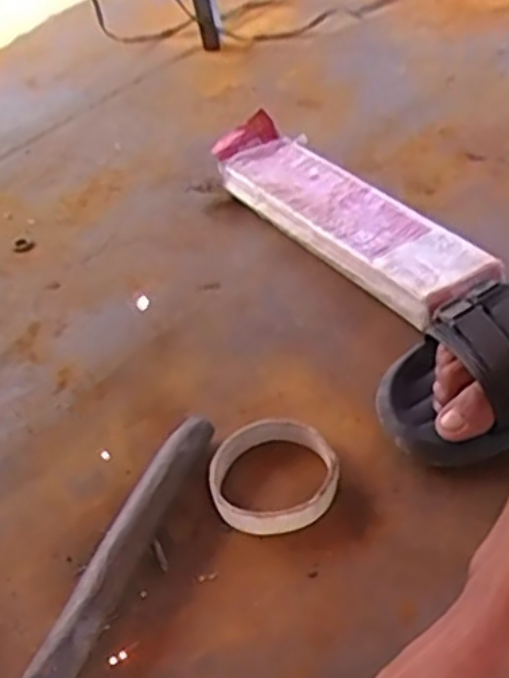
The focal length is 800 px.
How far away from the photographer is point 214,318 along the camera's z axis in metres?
0.694

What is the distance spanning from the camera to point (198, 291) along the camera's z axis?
723 millimetres

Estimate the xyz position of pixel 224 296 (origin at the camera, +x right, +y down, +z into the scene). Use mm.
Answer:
(-26, -35, 715)

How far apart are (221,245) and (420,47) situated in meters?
0.478

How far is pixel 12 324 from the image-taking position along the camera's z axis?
2.379ft

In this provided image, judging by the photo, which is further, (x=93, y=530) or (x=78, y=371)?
(x=78, y=371)

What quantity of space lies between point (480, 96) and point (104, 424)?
2.011ft

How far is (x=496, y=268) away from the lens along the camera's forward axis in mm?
641

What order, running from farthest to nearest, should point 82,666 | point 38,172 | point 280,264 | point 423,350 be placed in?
point 38,172 → point 280,264 → point 423,350 → point 82,666

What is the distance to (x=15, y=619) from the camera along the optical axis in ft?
1.580

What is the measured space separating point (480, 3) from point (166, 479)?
3.124 ft

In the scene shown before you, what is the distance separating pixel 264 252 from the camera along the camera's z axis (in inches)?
29.80

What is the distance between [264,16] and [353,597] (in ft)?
3.269

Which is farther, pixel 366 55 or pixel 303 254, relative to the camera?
pixel 366 55

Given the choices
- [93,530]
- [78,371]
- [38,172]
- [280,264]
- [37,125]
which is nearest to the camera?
[93,530]

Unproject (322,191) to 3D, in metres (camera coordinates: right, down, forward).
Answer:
(0.062, -0.130, 0.760)

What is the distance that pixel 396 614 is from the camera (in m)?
0.444

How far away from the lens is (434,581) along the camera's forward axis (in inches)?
17.89

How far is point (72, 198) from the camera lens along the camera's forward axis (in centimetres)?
89.1

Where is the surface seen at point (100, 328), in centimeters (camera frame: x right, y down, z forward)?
(-13.3, -0.7, 70.5)

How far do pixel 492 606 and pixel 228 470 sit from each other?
26.5cm

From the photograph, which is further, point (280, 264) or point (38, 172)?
point (38, 172)

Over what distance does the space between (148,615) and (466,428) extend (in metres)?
0.237
